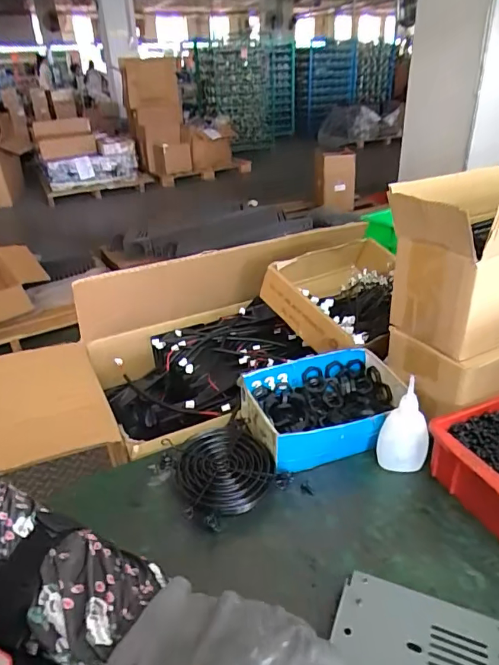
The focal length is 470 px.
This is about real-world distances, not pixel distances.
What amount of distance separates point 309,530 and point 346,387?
0.177 meters

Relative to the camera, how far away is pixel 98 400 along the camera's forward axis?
584 mm

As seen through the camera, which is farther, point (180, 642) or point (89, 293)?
point (89, 293)

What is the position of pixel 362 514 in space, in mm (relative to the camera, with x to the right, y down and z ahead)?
(99, 158, 412)

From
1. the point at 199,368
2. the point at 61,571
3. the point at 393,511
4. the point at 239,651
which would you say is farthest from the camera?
the point at 199,368

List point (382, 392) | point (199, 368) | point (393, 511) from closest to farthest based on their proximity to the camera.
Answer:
point (393, 511), point (382, 392), point (199, 368)

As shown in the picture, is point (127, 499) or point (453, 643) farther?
point (127, 499)

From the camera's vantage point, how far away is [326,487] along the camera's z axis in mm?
446

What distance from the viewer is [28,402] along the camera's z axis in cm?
59.0

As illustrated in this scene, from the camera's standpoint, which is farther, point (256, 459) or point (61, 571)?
point (256, 459)

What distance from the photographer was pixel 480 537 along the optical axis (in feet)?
1.257

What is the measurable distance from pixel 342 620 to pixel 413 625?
0.046 m

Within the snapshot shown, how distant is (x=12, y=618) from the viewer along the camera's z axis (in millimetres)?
292

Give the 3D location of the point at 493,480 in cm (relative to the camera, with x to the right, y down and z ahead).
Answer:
(18.4, 11.2, 35.7)

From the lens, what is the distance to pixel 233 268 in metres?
0.723

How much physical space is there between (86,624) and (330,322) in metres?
0.414

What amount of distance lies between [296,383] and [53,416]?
11.51 inches

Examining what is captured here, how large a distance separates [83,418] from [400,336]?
0.372 meters

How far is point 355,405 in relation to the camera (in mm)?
517

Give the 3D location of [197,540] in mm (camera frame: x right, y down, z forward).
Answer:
(-44, 176, 399)

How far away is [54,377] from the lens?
616 millimetres

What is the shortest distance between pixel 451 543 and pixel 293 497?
0.437 ft

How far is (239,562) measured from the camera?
37.8 centimetres
